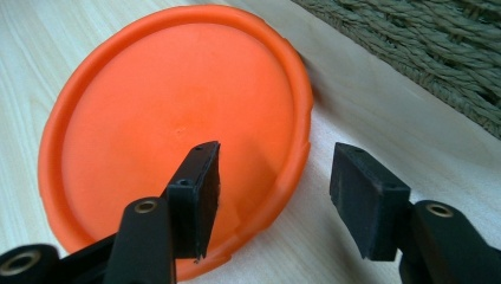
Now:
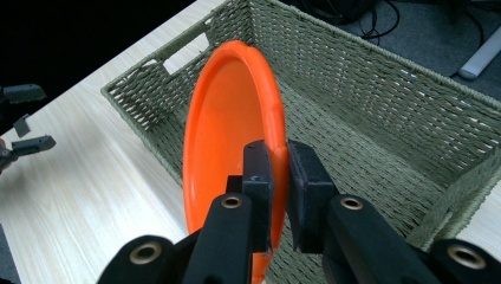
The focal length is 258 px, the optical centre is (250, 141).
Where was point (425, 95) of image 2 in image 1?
out of view
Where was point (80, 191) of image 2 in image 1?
out of view
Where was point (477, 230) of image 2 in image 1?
out of view
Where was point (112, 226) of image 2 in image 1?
[79, 21]
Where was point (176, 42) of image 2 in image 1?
out of view
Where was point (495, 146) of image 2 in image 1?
out of view
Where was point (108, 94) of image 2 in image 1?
out of view
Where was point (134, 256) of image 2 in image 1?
on the gripper
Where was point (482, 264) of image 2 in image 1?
on the gripper
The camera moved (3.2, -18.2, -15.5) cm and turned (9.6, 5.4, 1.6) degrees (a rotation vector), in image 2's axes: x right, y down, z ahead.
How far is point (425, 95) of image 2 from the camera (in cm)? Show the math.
Same point in image 1: out of view, so can't triangulate
Depth by eye ~ 28.1 cm
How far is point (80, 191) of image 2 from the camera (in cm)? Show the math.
Same point in image 1: out of view, so can't triangulate
Depth by eye ~ 40.4 cm
